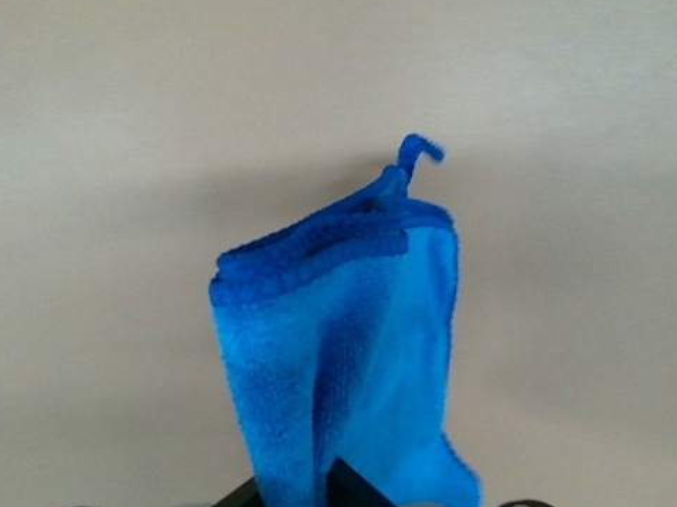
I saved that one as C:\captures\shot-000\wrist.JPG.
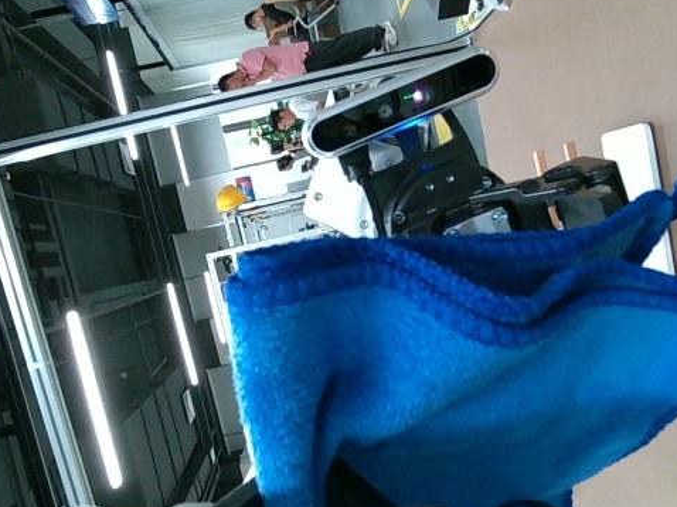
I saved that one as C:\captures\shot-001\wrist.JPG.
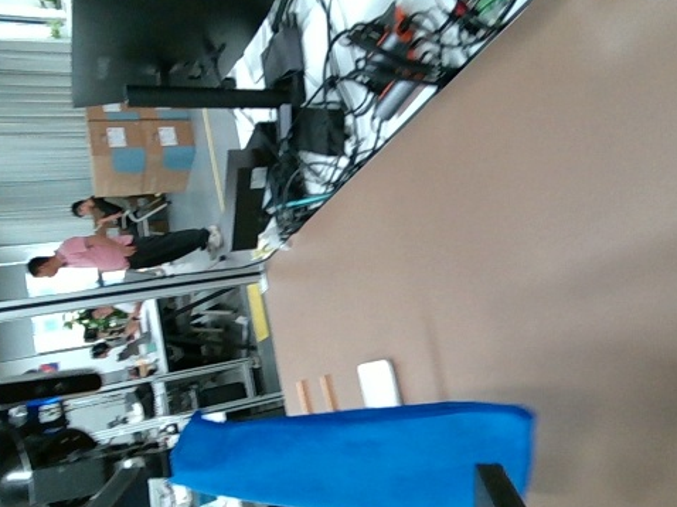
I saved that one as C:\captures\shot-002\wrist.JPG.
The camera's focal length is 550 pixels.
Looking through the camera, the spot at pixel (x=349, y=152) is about 95.8 cm away.
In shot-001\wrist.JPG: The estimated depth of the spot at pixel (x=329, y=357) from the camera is 12.0 cm.
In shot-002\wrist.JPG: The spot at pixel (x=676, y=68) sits 42.6 cm from the camera.
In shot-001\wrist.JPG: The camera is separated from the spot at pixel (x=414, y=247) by 13.2 cm.
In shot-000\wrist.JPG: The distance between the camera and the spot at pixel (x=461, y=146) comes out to 30.3 cm.
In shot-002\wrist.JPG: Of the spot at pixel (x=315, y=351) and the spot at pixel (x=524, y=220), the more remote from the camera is the spot at pixel (x=315, y=351).
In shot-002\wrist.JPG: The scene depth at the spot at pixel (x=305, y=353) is 124.2 cm.
